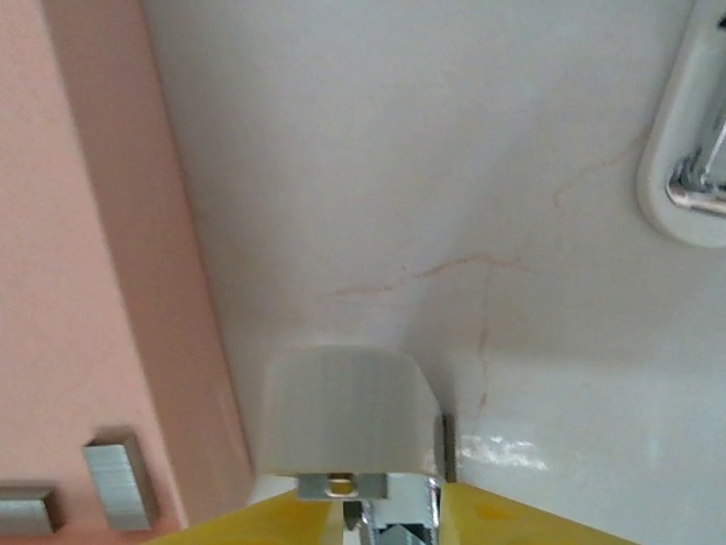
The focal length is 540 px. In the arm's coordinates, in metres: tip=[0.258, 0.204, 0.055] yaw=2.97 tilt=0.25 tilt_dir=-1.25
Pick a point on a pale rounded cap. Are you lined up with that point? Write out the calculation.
Pale rounded cap: at (345, 412)
Going straight down, the gripper lands at: (411, 409)
Error right in the image: about -0.003 m
Error up in the image: about 0.029 m
Image right, in the arm's axes = (cos(yaw), sin(yaw)) = (cos(2.97), sin(2.97)) = (-0.985, 0.171)
Image up, in the arm's axes = (-sin(yaw), cos(yaw)) = (-0.171, -0.985)
Move = error right * image right + error up * image up = -0.003 * (-0.985, 0.171) + 0.029 * (-0.171, -0.985) = (-0.002, -0.029) m
Target = tip + move = (0.258, 0.204) + (-0.002, -0.029) = (0.256, 0.175) m
Length of the move = sqrt((-0.002)^2 + (-0.029)^2) = 0.029 m
Lined up (within 0.02 m)? 0.029 >= 0.02, so no
